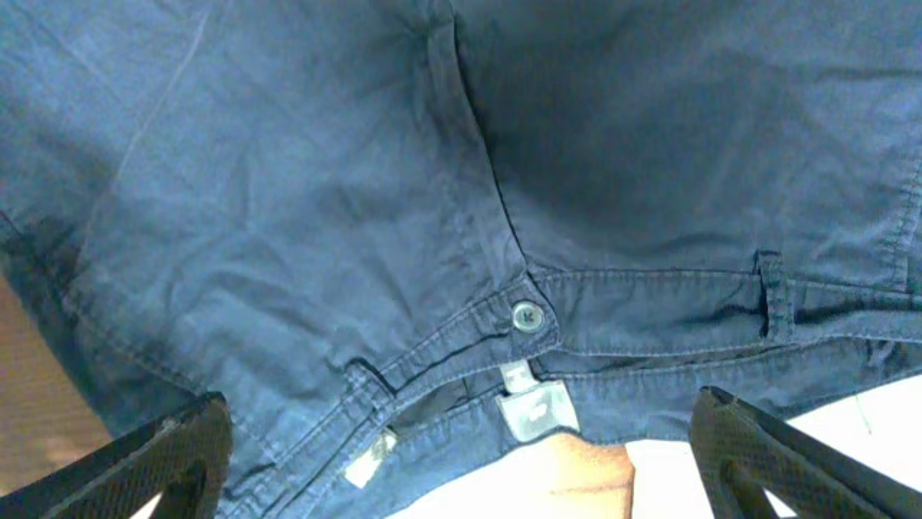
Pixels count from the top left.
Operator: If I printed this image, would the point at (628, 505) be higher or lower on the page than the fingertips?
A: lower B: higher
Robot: A: lower
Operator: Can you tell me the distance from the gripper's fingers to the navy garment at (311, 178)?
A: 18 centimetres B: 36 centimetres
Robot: A: 18 centimetres
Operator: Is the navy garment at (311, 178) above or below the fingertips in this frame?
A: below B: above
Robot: B: above
